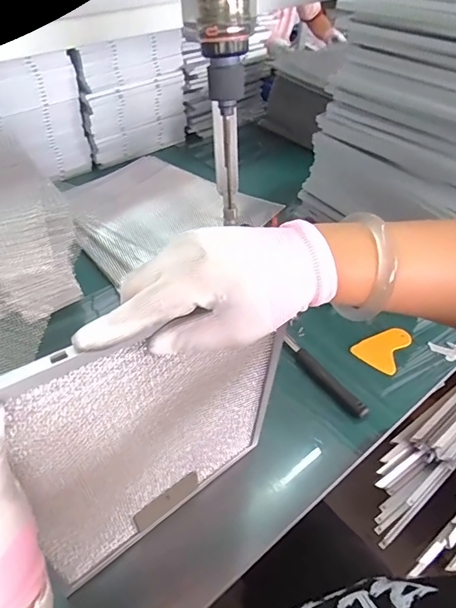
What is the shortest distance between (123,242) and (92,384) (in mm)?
575

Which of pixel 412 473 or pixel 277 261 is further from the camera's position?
pixel 412 473

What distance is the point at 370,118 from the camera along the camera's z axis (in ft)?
2.106

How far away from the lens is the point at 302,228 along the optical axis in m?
0.282

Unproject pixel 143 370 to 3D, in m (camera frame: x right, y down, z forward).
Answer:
(-0.061, 0.047, 0.303)

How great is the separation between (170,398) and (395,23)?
0.556 meters

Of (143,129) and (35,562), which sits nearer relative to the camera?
(35,562)

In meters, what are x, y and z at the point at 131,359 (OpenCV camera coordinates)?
(-0.067, 0.038, 0.288)

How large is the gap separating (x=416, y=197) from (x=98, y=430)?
22.23 inches

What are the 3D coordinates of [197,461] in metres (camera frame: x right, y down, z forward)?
(-0.038, 0.188, 0.510)

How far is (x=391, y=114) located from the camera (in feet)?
2.009

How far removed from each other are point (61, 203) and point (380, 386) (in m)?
0.722

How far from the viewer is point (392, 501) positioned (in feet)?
2.436

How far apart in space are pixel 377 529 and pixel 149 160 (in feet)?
2.871

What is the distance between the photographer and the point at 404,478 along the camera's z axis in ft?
2.501

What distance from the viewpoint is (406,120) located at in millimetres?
600

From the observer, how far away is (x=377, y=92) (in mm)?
608

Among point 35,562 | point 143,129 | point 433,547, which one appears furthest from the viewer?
point 143,129

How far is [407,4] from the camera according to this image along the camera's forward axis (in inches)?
21.29

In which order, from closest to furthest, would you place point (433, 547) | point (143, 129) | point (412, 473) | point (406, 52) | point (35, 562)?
1. point (35, 562)
2. point (406, 52)
3. point (433, 547)
4. point (412, 473)
5. point (143, 129)

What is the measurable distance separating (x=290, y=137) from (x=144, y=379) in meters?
1.109

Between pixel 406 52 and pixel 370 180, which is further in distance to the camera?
pixel 370 180

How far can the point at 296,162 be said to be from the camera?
1297 mm
